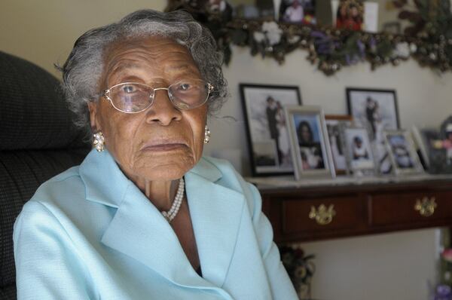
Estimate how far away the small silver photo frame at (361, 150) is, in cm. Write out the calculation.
Opposite edges: (353, 126), (364, 174)
Real size ≈ 21.6 cm
Size in the image = √((364 − 353)² + (174 − 126)²) = 49 px
Focal length ≈ 530 px
Distance = focal length × real size ÷ size in the image = 530 × 21.6 ÷ 49 = 233.6 cm
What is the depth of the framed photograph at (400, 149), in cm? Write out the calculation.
Opposite edges: (395, 130), (409, 173)
Real size ≈ 21.1 cm
Size in the image = √((409 − 395)² + (173 − 130)²) = 45 px
Distance = focal length × real size ÷ size in the image = 530 × 21.1 ÷ 45 = 248.5 cm
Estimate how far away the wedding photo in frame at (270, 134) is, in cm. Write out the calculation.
Opposite edges: (270, 84), (270, 175)
Real size ≈ 38.4 cm
Size in the image = 175 − 84 = 91 px
Distance = focal length × real size ÷ size in the image = 530 × 38.4 ÷ 91 = 223.6 cm
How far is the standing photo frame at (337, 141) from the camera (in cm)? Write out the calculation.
Opposite edges: (338, 114), (338, 175)
Real size ≈ 26.8 cm
Size in the image = 175 − 114 = 61 px
Distance = focal length × real size ÷ size in the image = 530 × 26.8 ÷ 61 = 232.9 cm
